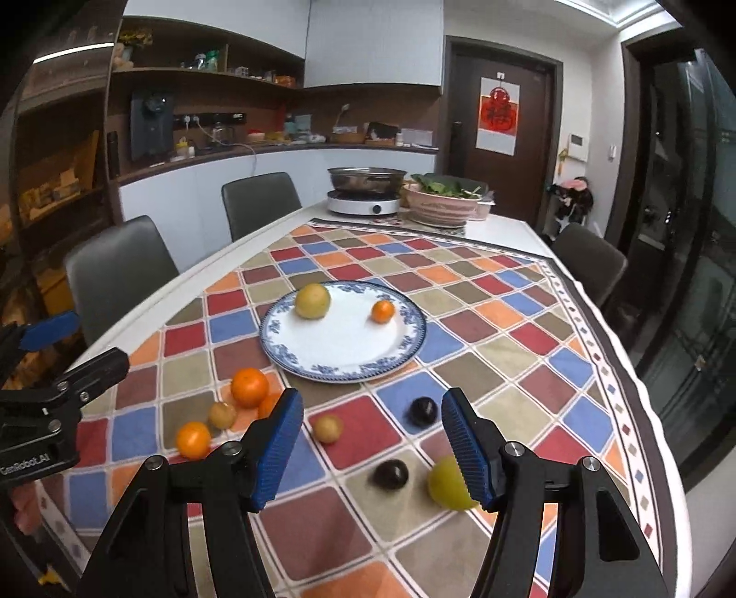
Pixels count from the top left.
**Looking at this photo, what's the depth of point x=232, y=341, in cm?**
34.4 cm

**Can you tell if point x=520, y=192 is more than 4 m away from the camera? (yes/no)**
no

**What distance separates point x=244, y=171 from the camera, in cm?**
120.4 cm

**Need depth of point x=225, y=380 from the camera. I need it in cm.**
28.7 cm

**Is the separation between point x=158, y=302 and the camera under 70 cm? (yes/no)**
yes

